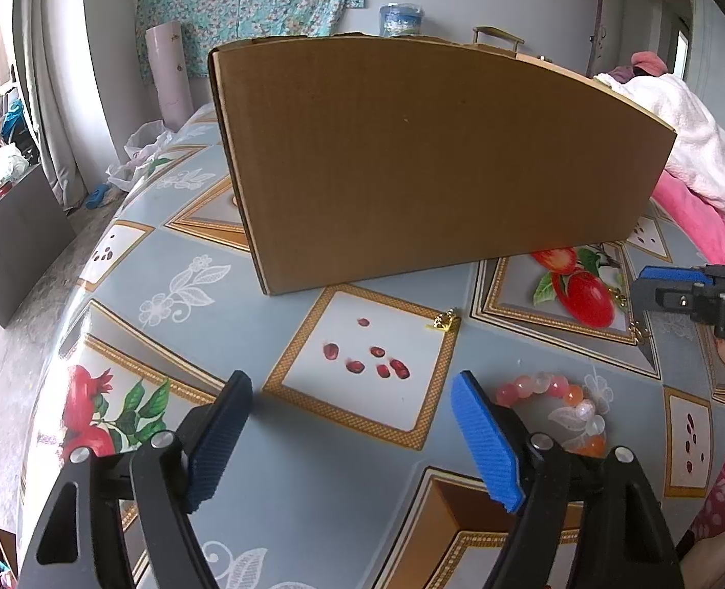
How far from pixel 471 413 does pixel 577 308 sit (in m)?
0.112

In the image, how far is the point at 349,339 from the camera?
139 mm

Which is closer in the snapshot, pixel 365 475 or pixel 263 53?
pixel 263 53

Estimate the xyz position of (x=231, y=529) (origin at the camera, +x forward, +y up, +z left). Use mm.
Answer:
(83, -84, 46)

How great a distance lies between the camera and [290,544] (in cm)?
8.2

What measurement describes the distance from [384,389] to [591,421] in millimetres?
102

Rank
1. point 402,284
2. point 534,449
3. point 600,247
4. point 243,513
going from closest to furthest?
point 534,449 < point 243,513 < point 402,284 < point 600,247

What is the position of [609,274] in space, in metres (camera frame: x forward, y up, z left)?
(0.176, 0.015, -0.178)

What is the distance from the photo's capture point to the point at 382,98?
0.298ft

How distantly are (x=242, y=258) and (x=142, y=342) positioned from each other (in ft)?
0.246

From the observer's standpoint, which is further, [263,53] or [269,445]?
[269,445]

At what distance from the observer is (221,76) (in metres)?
0.073

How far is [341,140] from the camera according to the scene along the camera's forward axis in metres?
0.101

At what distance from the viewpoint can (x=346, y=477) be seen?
100 millimetres

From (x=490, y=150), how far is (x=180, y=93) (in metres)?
1.927

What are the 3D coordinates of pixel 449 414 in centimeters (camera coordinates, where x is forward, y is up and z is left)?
(11.7, -4.8, -3.5)

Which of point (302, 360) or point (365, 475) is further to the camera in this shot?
point (302, 360)

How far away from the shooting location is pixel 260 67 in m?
0.074

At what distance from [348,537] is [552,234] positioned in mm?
193

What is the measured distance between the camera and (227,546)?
0.078m

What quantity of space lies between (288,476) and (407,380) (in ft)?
0.203

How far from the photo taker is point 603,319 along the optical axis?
0.149 metres

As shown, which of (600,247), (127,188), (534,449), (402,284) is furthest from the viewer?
(127,188)
